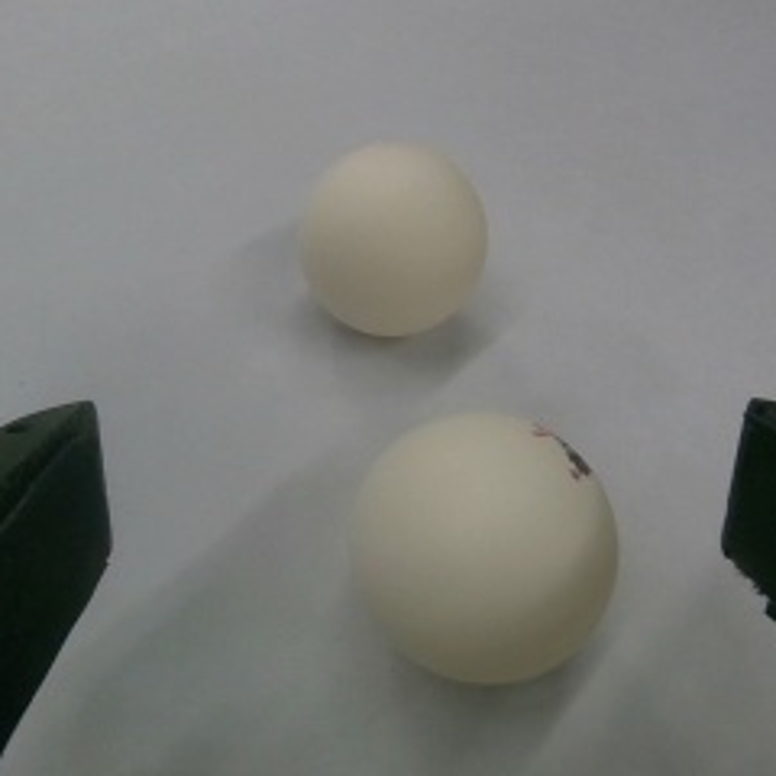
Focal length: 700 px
Compared to 0.018 m, is the white ball at [483, 528] wider?
Yes

What's the depth to the white ball at [483, 528]? I need it in m.
Roughly 0.088 m.

